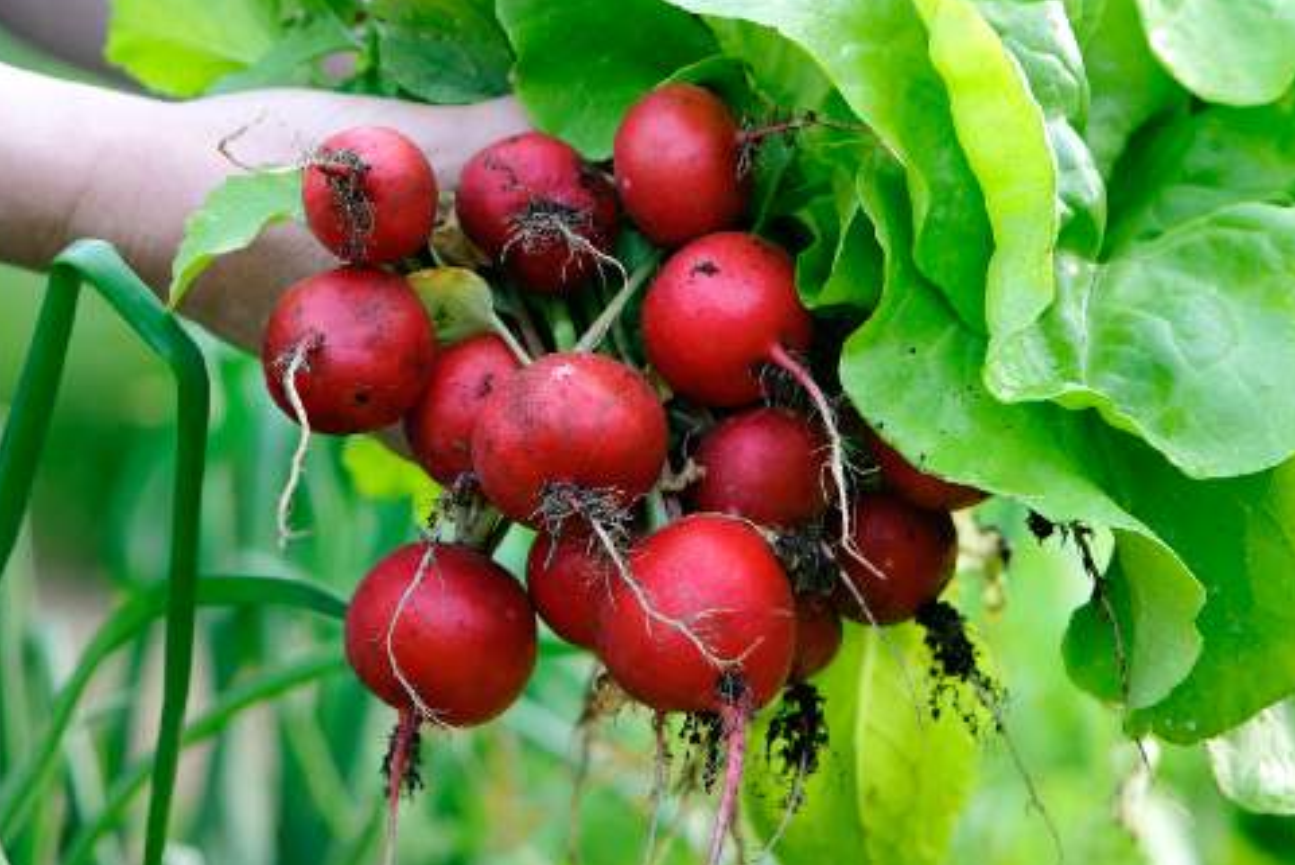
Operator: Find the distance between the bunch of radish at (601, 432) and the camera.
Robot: 84.1 cm
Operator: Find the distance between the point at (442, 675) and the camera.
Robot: 85.9 cm
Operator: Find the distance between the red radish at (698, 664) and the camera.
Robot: 83.4 cm
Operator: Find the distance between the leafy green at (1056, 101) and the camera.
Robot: 86.4 cm
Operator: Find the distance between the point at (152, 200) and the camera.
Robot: 90.7 cm
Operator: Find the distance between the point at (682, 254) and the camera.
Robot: 86.6 cm
